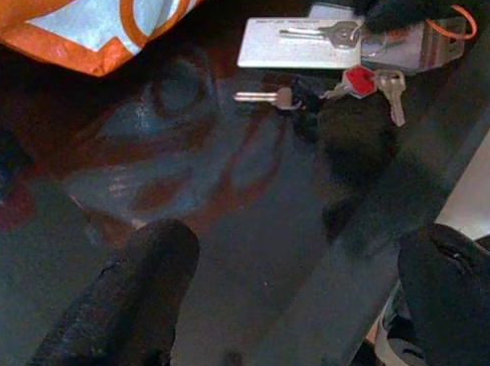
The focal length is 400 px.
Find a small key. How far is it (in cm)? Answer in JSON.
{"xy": [391, 80], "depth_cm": 24.4}
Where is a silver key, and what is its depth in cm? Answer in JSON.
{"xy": [344, 34], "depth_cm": 26.1}
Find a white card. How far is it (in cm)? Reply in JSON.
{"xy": [264, 49], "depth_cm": 26.3}
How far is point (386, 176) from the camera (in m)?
0.235
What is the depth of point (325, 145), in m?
0.241
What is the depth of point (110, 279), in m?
0.071
